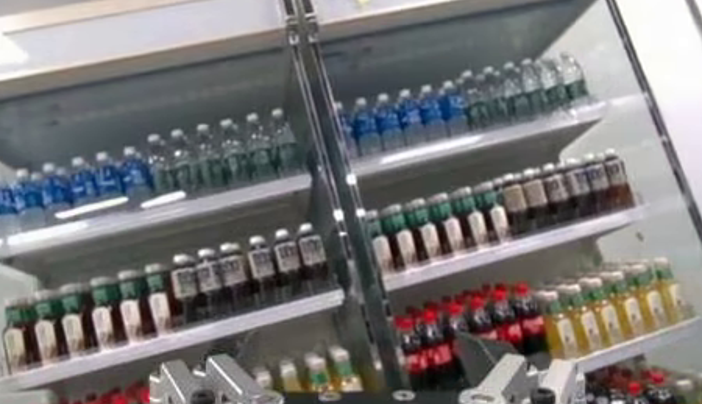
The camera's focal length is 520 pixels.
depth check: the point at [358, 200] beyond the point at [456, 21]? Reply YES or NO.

NO

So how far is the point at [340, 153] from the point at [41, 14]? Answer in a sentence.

The segment joining the point at [340, 153] and the point at [41, 14] has a length of 2.7 ft.

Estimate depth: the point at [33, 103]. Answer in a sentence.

The depth of the point at [33, 103] is 4.4 ft.

